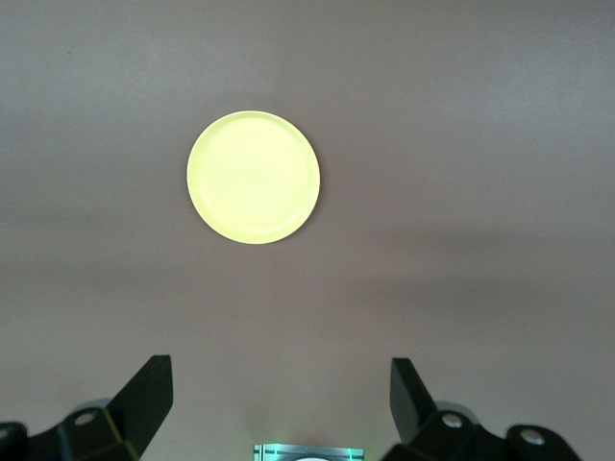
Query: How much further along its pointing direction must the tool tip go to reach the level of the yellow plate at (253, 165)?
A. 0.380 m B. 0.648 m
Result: A
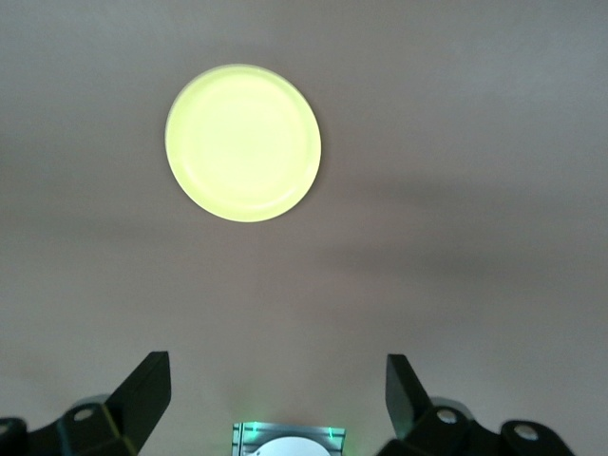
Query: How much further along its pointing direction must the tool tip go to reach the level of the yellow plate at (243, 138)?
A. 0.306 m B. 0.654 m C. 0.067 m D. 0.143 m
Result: A
